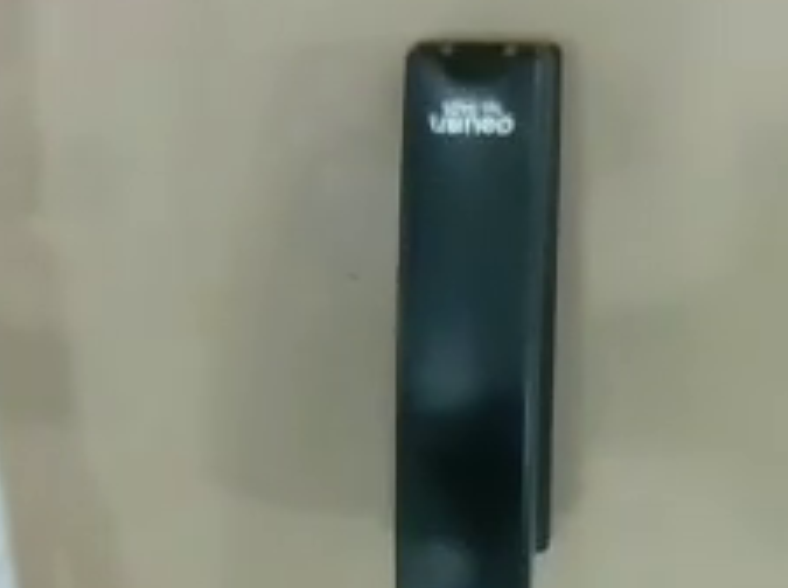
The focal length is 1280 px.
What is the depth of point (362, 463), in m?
0.302
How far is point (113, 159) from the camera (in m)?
0.283
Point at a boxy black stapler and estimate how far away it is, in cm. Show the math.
Position in the image: (481, 148)
Edge pixels: (400, 323), (551, 326)
Size in pixels = sqrt((551 - 400)**2 + (326 - 323)**2) = 151 px
Actual size ~ 2.9 cm
Depth = focal length * actual size / size in pixels = 1280 * 2.9 / 151 = 24.6 cm
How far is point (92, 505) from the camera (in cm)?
30.9
